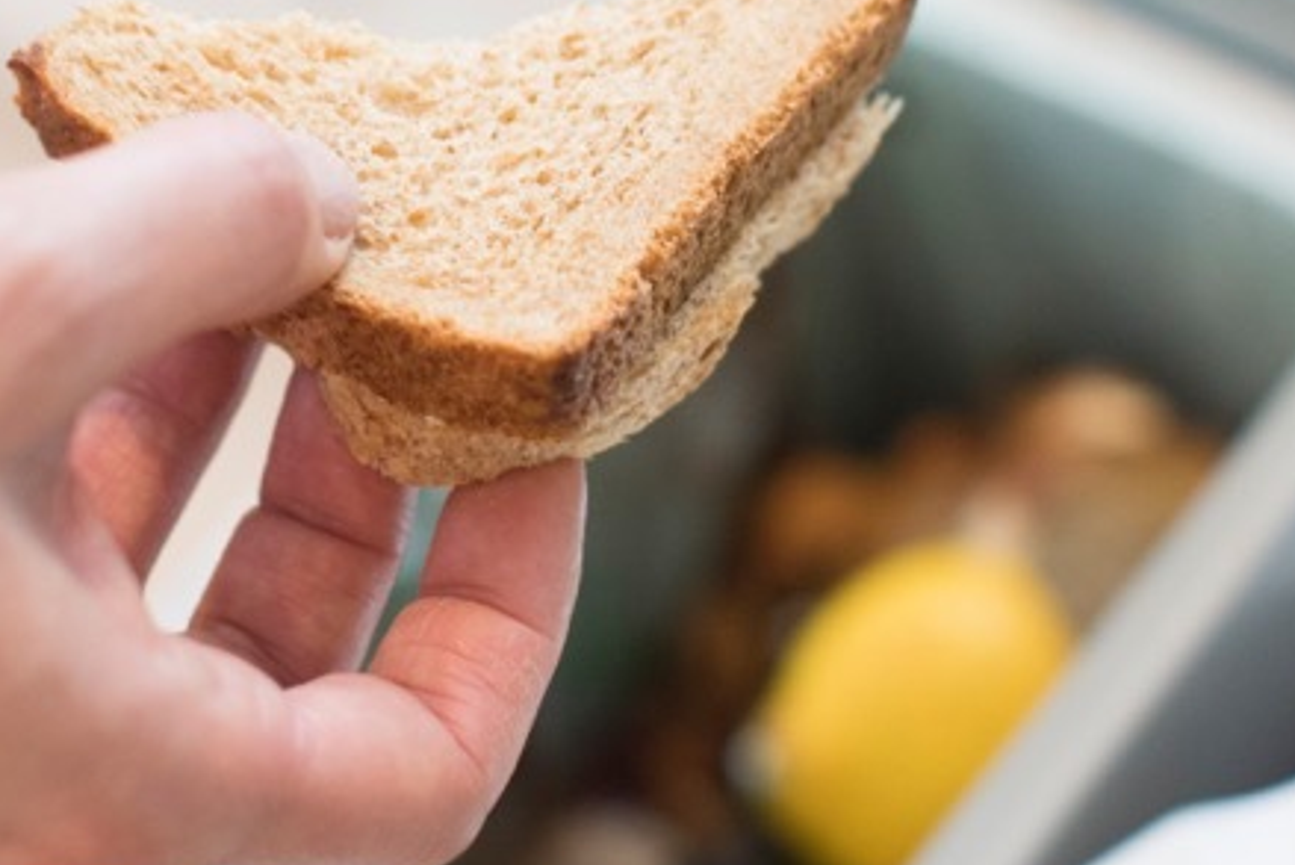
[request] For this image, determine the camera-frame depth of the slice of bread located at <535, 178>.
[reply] approx. 50.4 centimetres
